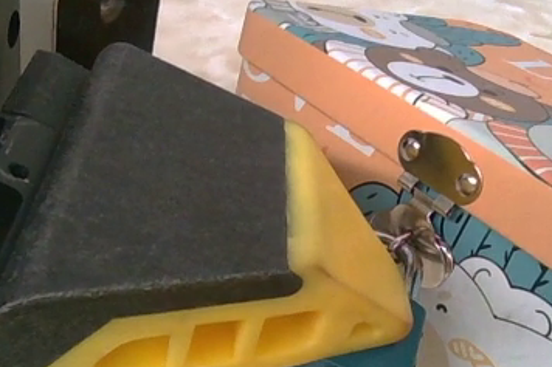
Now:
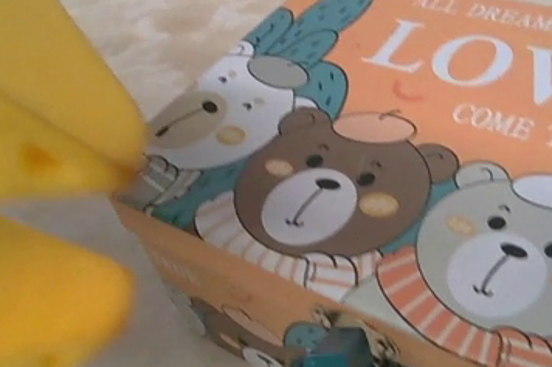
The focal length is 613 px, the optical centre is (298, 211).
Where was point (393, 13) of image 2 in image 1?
hidden
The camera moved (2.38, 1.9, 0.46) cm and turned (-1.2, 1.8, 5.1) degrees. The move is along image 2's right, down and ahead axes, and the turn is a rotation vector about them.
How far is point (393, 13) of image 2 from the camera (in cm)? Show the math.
Same point in image 1: hidden, so can't triangulate
Depth ≈ 20.3 cm
